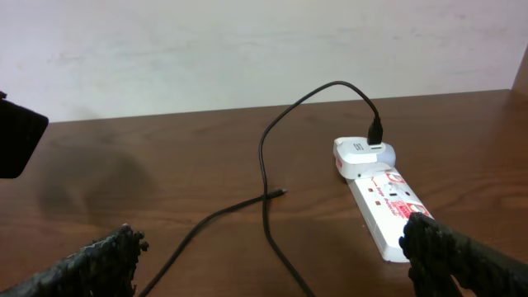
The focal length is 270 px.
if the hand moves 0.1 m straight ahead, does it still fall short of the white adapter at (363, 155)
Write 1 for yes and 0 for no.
1
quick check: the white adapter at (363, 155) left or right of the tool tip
Right
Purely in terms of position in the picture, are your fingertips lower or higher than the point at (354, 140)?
Lower
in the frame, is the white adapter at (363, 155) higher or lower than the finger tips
Higher
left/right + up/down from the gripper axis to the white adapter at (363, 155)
0.123 m to the right / 0.073 m down
